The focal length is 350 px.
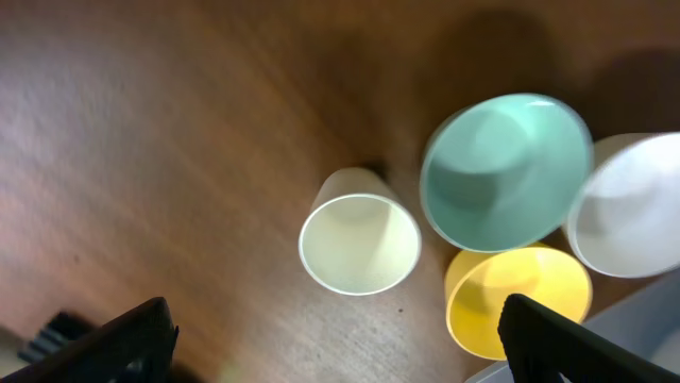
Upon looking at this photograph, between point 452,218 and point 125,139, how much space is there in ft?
0.908

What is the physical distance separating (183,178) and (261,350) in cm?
20.1

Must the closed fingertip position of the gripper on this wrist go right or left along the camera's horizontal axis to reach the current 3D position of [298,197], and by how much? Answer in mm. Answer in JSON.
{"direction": "left", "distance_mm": 37}

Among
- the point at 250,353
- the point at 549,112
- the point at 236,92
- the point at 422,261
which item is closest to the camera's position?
the point at 549,112

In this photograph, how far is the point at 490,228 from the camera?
29.1cm

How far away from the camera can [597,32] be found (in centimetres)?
25.5

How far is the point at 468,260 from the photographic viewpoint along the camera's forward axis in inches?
12.00

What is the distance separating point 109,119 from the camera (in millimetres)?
274

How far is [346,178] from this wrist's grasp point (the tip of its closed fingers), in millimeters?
174

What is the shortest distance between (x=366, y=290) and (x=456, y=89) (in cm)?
16.8

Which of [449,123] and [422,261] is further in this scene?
[422,261]

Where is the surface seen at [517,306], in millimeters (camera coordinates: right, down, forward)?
(45, 29, 88)

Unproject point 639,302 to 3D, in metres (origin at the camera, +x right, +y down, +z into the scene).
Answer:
(0.304, 0.113, 0.349)

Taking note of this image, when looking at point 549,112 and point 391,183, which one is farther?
point 391,183

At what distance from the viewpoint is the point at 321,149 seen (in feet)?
0.937

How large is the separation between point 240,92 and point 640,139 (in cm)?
30.3

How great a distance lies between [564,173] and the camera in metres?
0.262

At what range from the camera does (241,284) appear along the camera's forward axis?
33.5 centimetres

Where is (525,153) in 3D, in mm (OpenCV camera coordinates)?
(154, -32, 288)

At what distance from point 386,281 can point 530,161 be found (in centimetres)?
16.2

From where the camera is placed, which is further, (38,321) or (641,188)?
(38,321)

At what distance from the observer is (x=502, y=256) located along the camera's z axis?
0.326 m

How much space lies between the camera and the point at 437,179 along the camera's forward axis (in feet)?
0.968

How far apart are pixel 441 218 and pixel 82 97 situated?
299 mm

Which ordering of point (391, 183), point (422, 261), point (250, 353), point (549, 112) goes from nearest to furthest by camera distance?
point (549, 112) < point (391, 183) < point (422, 261) < point (250, 353)

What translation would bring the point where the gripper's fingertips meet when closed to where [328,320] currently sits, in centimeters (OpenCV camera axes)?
(-1.2, 9.8, 25.8)

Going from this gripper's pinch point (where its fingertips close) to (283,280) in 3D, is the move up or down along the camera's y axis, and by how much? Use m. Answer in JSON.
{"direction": "down", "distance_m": 0.051}
